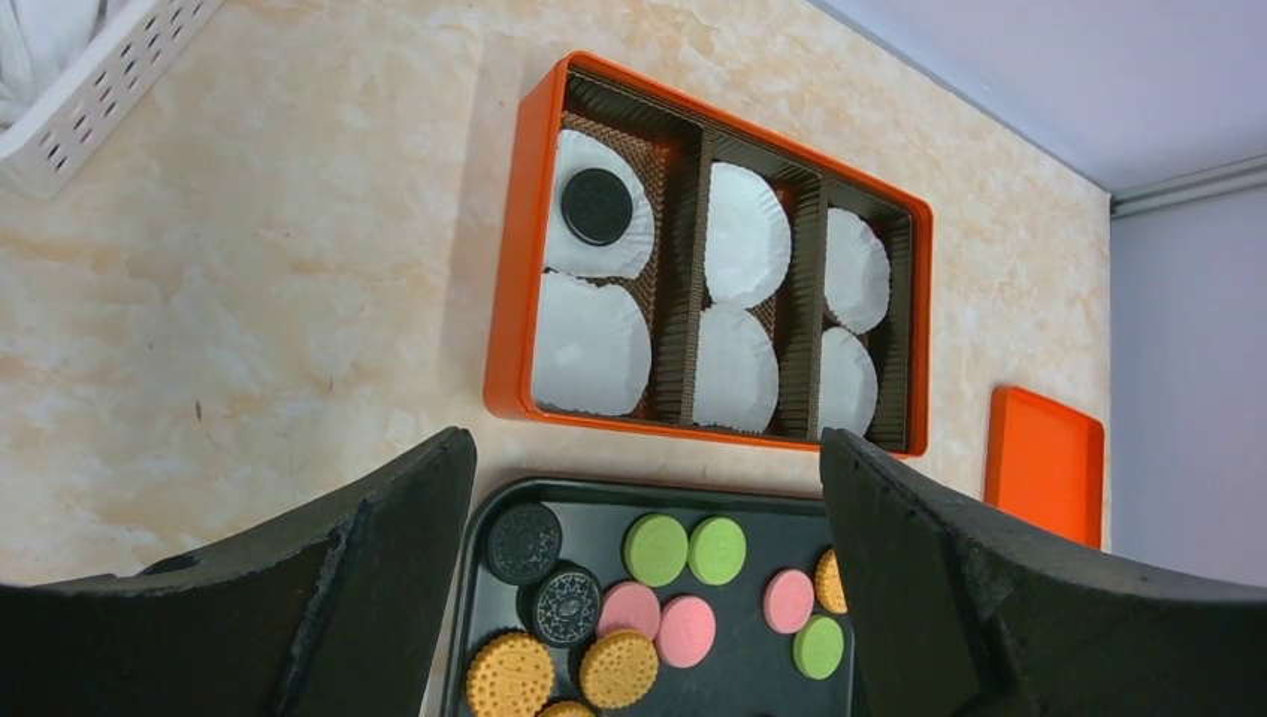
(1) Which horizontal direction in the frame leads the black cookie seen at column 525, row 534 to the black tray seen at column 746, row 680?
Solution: Right.
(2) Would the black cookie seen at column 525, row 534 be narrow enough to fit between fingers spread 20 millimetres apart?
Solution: Nope.
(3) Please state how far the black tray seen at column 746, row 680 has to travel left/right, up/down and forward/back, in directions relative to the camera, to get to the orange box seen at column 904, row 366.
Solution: Right by 130 millimetres; up by 218 millimetres; forward by 50 millimetres.
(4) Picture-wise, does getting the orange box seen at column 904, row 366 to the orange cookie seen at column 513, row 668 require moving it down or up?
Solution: Down.
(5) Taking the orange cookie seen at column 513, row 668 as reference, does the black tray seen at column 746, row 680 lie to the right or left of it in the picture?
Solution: Right.
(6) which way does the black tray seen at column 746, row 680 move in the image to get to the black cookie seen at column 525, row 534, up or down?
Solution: Up.
